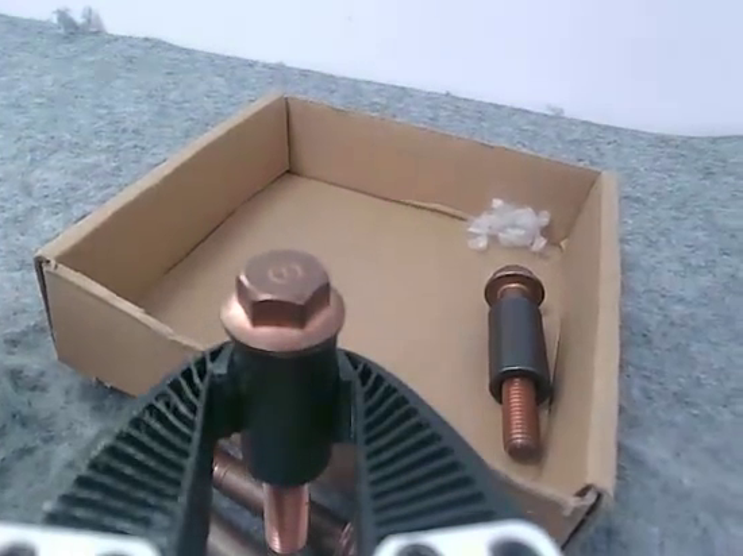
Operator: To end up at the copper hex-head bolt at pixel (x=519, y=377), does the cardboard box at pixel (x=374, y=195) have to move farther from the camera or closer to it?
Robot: Closer.
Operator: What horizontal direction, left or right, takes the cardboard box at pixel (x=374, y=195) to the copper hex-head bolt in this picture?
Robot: Right.
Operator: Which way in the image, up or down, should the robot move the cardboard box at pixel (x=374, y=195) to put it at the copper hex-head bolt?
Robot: Down.
